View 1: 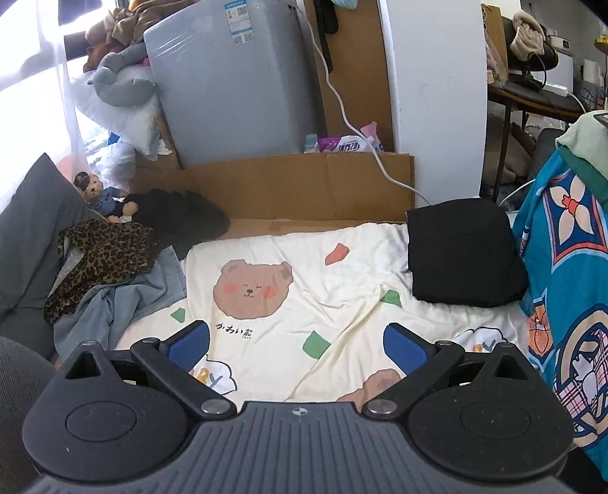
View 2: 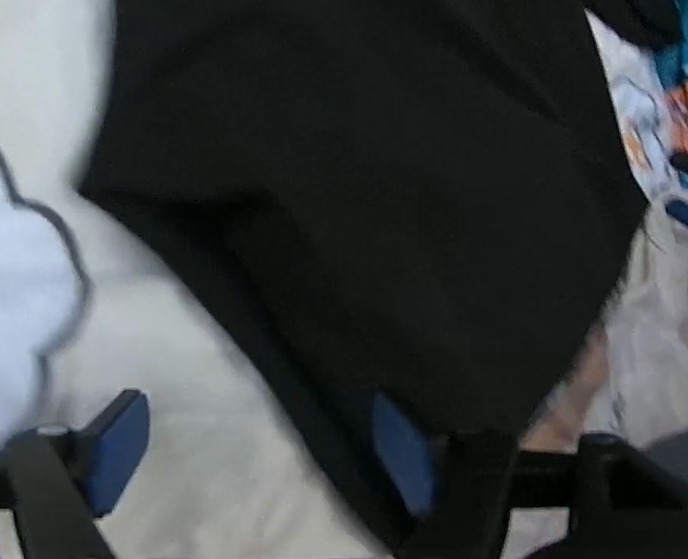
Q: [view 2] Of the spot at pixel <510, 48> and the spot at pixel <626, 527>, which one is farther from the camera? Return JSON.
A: {"answer": "spot at pixel <510, 48>"}
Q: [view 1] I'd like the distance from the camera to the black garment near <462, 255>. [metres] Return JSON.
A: {"answer_m": 0.583}
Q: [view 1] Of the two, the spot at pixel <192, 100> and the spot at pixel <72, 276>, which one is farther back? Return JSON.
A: {"answer": "spot at pixel <192, 100>"}
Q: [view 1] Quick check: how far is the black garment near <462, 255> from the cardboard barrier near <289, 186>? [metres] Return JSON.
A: {"answer_m": 0.542}
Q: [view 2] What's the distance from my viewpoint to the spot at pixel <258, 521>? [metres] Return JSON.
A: {"answer_m": 0.197}
